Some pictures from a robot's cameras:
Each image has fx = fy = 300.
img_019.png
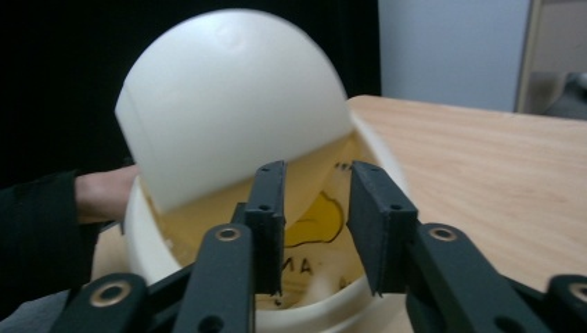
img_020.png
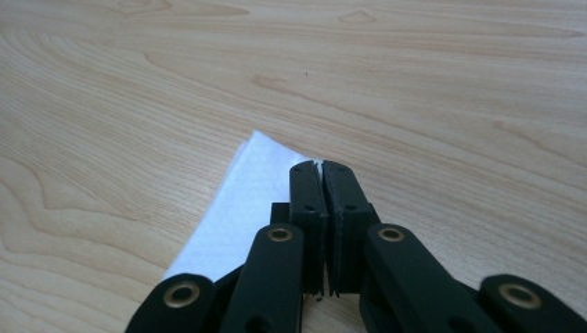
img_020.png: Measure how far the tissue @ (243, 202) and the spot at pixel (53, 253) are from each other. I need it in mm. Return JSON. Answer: {"estimate_mm": 103}
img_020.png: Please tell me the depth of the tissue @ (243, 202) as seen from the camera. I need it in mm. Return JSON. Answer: {"estimate_mm": 113}
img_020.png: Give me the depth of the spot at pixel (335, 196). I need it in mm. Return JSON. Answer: {"estimate_mm": 82}
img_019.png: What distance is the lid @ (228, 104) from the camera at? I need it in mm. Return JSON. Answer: {"estimate_mm": 124}
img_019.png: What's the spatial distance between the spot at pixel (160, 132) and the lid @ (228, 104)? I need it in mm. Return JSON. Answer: {"estimate_mm": 29}
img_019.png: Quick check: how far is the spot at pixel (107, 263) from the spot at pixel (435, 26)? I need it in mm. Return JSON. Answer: {"estimate_mm": 1571}
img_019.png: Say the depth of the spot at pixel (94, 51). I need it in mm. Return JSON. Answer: {"estimate_mm": 1040}
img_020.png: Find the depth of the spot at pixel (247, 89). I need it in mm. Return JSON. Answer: {"estimate_mm": 164}
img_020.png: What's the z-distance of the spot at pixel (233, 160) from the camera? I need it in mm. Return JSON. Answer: {"estimate_mm": 143}
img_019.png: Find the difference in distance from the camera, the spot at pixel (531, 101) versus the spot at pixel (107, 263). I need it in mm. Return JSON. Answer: {"estimate_mm": 968}
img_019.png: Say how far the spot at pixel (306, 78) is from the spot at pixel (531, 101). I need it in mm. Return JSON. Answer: {"estimate_mm": 1624}
